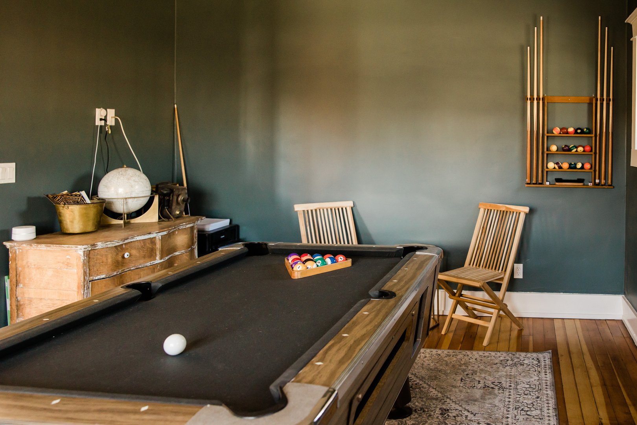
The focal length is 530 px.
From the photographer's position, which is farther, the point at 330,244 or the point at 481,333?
the point at 481,333

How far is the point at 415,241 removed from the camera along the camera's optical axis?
4156 millimetres

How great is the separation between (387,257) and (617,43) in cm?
253

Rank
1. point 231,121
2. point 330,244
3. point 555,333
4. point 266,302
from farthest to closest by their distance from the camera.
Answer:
1. point 231,121
2. point 555,333
3. point 330,244
4. point 266,302

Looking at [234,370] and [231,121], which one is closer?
[234,370]

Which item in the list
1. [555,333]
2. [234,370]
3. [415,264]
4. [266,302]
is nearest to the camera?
[234,370]

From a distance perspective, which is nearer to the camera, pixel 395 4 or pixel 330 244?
pixel 330 244

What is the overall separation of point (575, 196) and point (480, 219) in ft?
2.36

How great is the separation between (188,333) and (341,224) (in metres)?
2.73

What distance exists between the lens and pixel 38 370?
1261 mm

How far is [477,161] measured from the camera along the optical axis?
403 cm

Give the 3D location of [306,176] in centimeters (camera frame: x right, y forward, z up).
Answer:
(-10, 429, 30)

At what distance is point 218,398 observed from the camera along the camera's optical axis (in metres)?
1.12

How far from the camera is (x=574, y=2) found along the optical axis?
151 inches

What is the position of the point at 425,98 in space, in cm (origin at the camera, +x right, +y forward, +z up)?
(83, 407, 88)

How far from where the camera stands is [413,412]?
2.56 meters

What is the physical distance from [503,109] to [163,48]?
2.71 meters

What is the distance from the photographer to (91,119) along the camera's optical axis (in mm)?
3447

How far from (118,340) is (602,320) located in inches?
144

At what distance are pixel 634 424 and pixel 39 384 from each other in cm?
246

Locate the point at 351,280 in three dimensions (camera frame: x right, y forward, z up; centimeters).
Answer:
(14, 218, -28)

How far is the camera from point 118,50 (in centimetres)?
371

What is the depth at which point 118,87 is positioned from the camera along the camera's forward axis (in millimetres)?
3709
